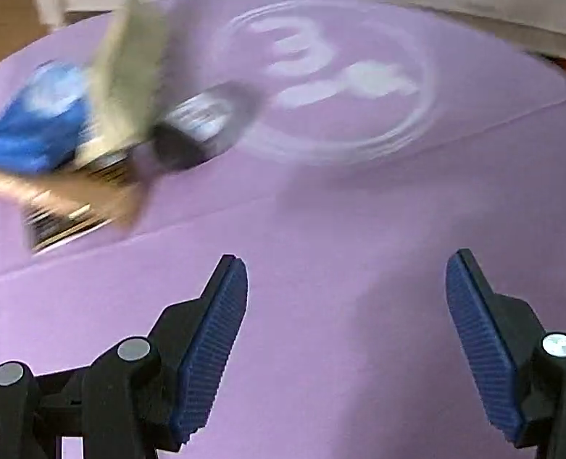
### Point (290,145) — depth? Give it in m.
Roughly 0.230 meters.

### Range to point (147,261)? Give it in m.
Roughly 0.192 meters.

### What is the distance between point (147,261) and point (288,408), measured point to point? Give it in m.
Roughly 0.087 meters.

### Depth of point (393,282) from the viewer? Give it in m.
Roughly 0.186 meters.

